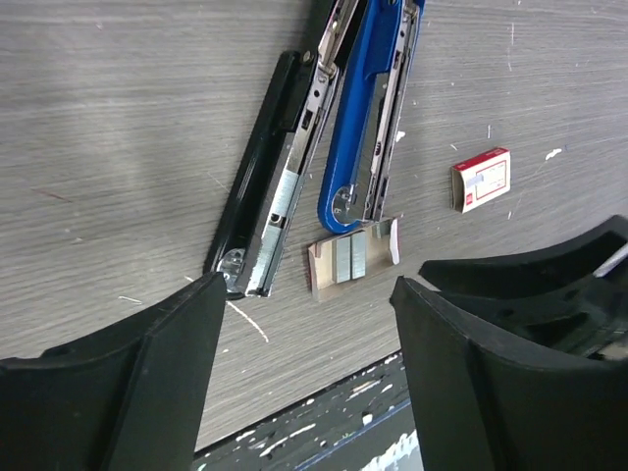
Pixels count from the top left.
Depth reading at the surface at (43, 116)? Measure in inches.
Answer: 6.7
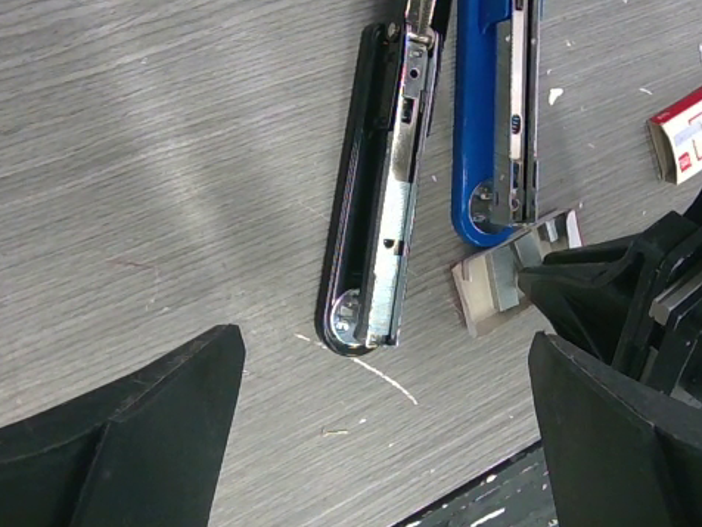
Depth reading at the surface at (366, 414)? Measure in inches.
Answer: 11.7
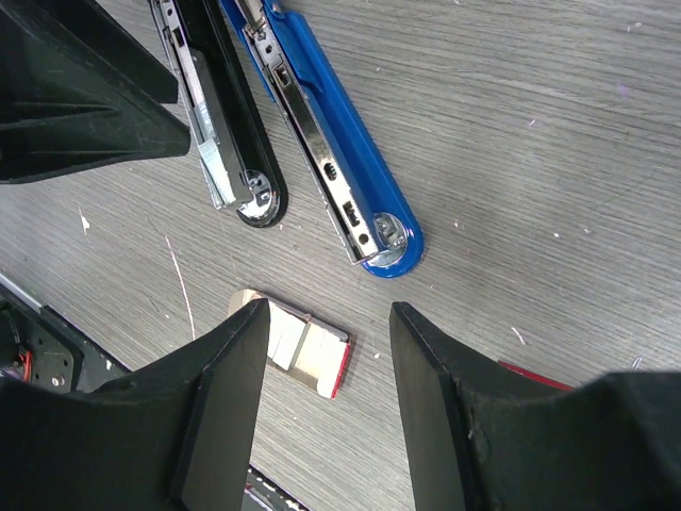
Depth reading at the surface at (45, 342)? Measure in inches.
Answer: 15.2
